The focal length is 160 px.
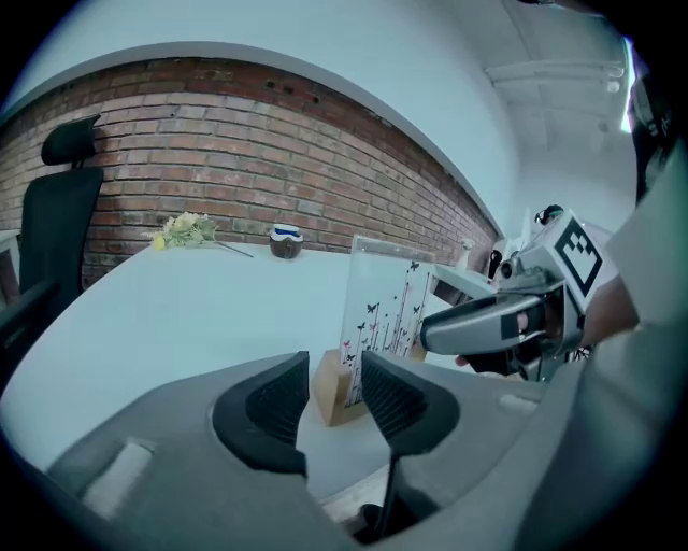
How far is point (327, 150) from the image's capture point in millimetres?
591

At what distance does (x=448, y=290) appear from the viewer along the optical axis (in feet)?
4.64

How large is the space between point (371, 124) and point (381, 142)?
102 millimetres

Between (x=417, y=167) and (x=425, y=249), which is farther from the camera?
(x=425, y=249)

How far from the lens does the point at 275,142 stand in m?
0.49

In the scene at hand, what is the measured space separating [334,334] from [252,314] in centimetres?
12.1

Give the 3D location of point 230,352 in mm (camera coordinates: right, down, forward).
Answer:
(-119, 84, 143)

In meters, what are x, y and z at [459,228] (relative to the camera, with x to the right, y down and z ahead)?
(1.090, -0.419, 1.294)

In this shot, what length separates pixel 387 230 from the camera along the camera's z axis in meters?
0.91

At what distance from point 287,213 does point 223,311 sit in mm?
534

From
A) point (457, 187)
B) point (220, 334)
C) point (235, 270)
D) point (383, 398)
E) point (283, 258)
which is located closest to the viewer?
point (383, 398)

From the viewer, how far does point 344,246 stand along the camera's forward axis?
82.1cm

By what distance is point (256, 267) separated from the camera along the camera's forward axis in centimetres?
35.5

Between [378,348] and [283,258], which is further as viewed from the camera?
[283,258]

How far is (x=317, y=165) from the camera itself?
1.975 feet

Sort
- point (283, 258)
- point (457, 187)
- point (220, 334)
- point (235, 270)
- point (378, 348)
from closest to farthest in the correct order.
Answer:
point (378, 348)
point (220, 334)
point (235, 270)
point (283, 258)
point (457, 187)

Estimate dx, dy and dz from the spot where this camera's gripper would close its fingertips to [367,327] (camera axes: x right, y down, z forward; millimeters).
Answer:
(10, -14, 3)

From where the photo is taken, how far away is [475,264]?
1.85 meters

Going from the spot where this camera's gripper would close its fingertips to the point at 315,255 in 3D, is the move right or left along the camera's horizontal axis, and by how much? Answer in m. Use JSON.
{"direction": "left", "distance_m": 0.104}

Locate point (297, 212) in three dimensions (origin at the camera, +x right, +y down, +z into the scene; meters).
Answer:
(-0.190, -0.257, 0.647)

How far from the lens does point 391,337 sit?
13.0 cm

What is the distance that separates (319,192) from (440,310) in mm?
631

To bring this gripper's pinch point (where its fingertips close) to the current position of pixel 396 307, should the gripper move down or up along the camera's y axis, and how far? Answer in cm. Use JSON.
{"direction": "up", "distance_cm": 2.6}

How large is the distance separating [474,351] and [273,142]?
0.77m

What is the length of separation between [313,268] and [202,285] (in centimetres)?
27.0

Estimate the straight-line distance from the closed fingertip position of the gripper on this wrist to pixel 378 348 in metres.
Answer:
0.03
